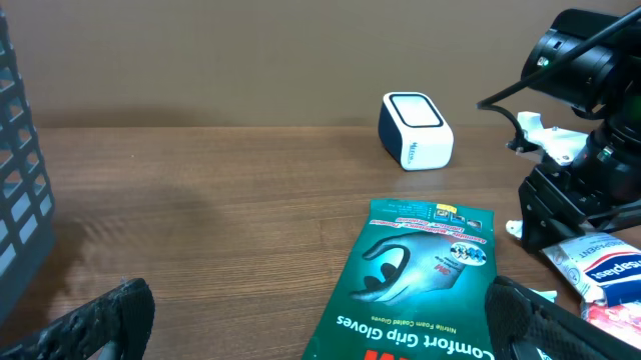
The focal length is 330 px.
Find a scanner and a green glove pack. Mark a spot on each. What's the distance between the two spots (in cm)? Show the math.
Scanner: pixel (415, 130), depth ≈ 48.0 cm
Green glove pack: pixel (421, 270), depth ≈ 28.9 cm
Difference in the image plane ≈ 16.2 cm
Depth difference = 48.0 - 28.9 = 19.1 cm
Distance = √(difference in the image plane² + depth difference²) = √(16.2² + 19.1²) = 25.0 cm
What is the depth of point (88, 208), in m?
0.37
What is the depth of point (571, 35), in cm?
25.6
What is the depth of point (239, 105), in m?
0.58
